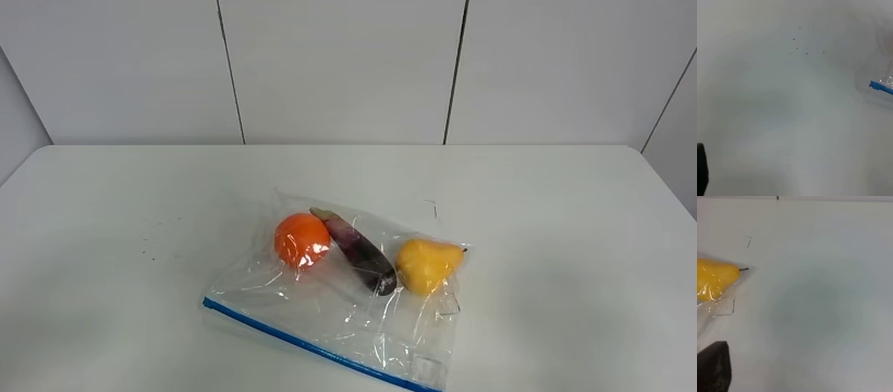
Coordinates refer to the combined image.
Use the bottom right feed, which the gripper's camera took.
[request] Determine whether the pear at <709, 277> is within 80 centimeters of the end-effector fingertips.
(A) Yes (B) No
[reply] (A) Yes
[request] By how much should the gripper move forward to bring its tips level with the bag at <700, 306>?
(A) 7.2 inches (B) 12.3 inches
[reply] (B) 12.3 inches
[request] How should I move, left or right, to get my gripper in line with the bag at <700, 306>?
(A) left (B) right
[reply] (A) left
